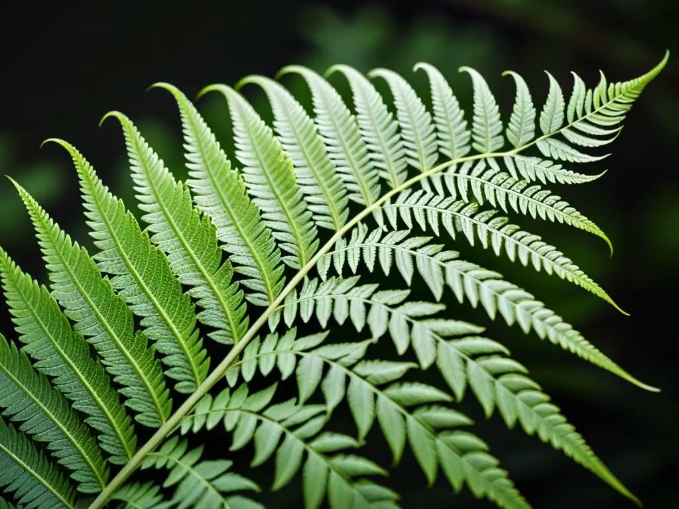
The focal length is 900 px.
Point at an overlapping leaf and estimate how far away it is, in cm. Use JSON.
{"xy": [143, 278], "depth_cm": 40.6}
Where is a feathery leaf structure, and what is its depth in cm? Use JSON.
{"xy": [446, 356], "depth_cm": 37.0}
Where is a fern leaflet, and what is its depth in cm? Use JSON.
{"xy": [103, 319], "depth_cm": 40.1}
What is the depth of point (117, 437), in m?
0.406
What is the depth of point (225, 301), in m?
0.411
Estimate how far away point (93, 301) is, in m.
0.401
